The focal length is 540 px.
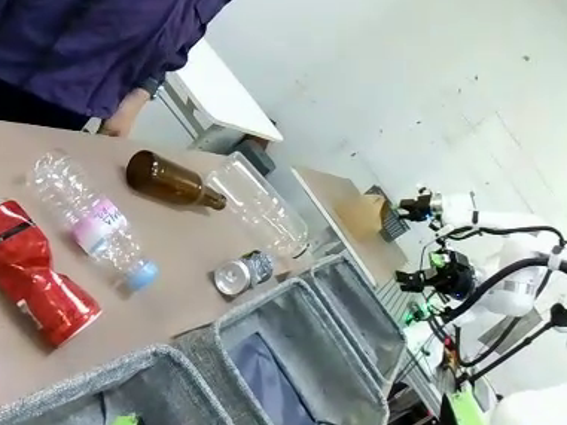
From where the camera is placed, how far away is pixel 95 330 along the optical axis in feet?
1.51

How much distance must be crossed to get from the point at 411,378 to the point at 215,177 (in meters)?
1.45

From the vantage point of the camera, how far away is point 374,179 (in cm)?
392.9

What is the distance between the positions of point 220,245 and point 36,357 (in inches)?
17.55

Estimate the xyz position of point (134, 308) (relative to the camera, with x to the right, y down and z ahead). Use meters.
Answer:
(-0.153, 0.098, 0.532)

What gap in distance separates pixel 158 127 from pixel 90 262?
83.76 inches

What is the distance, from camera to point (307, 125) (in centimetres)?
412.9

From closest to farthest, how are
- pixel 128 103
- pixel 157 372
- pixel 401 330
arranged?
pixel 157 372 < pixel 128 103 < pixel 401 330

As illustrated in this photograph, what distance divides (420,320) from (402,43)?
7.614 feet

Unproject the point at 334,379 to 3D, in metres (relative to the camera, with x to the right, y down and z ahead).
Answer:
(0.072, 0.226, 0.704)

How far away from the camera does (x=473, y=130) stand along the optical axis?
3668mm

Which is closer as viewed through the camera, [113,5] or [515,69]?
[113,5]

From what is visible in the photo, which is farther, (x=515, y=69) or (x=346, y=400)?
(x=515, y=69)

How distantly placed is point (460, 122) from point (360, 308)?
118.14 inches

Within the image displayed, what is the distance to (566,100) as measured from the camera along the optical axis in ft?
11.20

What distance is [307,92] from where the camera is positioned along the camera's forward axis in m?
4.13

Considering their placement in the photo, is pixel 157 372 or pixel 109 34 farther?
pixel 109 34

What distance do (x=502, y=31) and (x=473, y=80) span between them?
0.45 meters

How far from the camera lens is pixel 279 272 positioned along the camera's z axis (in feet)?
3.10

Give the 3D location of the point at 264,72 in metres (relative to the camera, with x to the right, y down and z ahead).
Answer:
(-0.126, -1.022, 3.810)

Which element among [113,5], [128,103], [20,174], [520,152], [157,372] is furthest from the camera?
[520,152]

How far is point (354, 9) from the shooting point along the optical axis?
12.020 ft

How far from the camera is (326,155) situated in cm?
407.5
